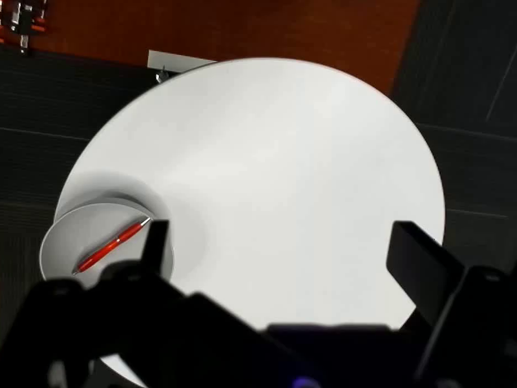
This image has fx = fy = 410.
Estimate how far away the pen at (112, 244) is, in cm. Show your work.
Real span ≈ 13.6 cm
Opposite edges: (72, 273), (149, 218)
Span in the image = √((149 - 72)² + (273 - 218)²) = 95 px
Depth = focal length · real span / span in the image = 410 · 13.6 / 95 = 58.7 cm
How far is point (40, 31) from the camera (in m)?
1.146
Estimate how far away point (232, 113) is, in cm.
53.5
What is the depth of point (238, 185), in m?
0.580
